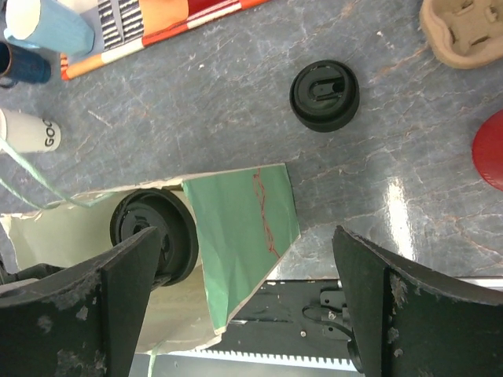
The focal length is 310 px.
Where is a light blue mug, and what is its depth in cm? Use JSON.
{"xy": [45, 23], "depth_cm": 47.7}
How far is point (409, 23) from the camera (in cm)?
38.8
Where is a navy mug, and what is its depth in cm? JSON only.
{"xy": [23, 66], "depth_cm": 56.9}
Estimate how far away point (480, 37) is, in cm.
34.9
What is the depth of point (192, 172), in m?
0.512
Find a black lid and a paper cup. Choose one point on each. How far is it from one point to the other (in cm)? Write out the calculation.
Black lid: pixel (325, 90), depth: about 39.0 cm
Paper cup: pixel (28, 133), depth: about 55.3 cm
Gap in the image plane: about 50.0 cm
Depth gap = 55.3 - 39.0 = 16.3 cm
Total distance = sqrt(gap in the image plane^2 + depth gap^2) = sqrt(50.0^2 + 16.3^2) = 52.6 cm
